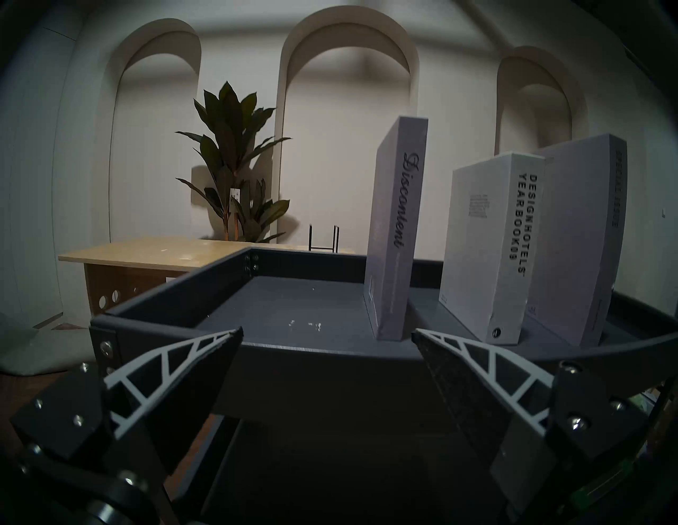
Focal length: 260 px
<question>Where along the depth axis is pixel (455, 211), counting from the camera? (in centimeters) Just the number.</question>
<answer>38.4</answer>
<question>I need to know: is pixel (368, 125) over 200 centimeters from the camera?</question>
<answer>No</answer>
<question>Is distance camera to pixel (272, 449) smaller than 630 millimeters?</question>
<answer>Yes</answer>
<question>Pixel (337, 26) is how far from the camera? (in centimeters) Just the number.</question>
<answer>143.9</answer>
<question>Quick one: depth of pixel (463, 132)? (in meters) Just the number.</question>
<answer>1.394</answer>
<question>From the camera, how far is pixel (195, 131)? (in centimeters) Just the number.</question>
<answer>152.1</answer>
